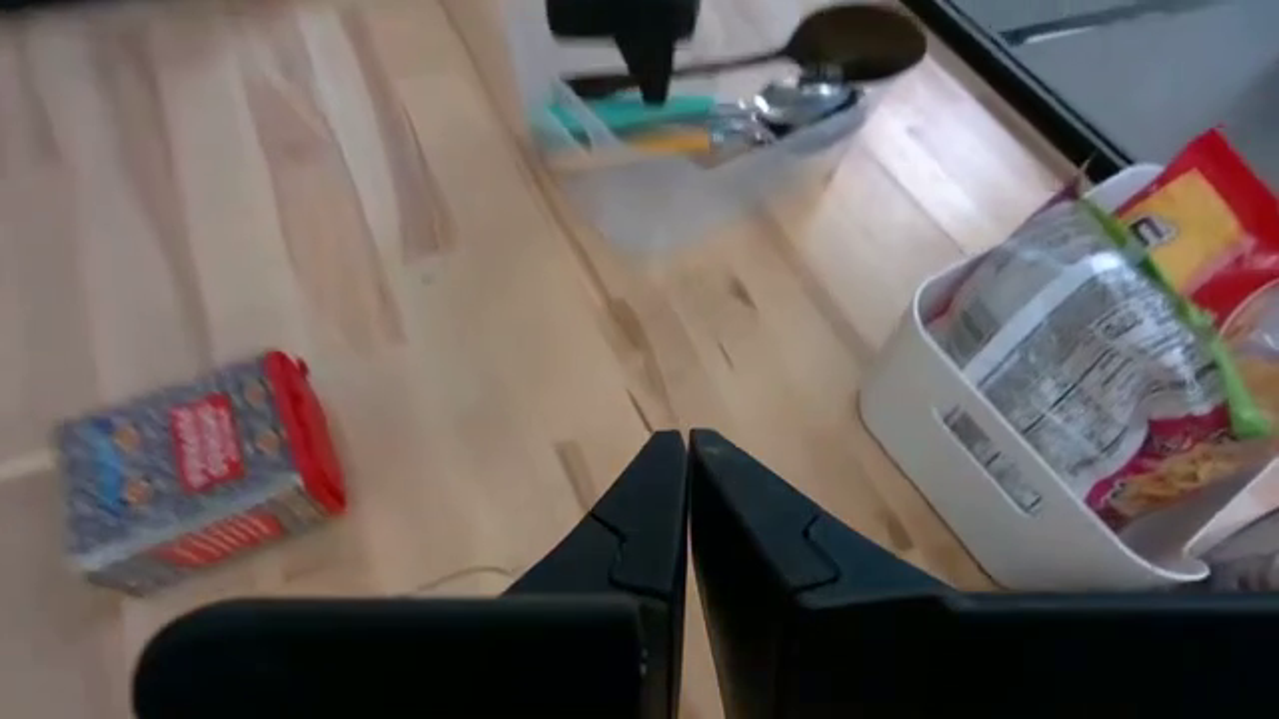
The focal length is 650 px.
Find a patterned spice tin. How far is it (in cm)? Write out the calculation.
Location: (202, 476)
Endpoints: (163, 390), (223, 560)
Size in the image = √((223 - 163)² + (560 - 390)²) = 180 px
Physical size ≈ 6.9 cm
Depth = focal length × physical size / size in the image = 650 × 6.9 / 180 = 24.9 cm
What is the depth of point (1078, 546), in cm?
23.6
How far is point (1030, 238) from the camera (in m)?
0.26
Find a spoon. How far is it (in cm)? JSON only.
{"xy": [864, 40], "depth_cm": 35.0}
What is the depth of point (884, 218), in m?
0.40
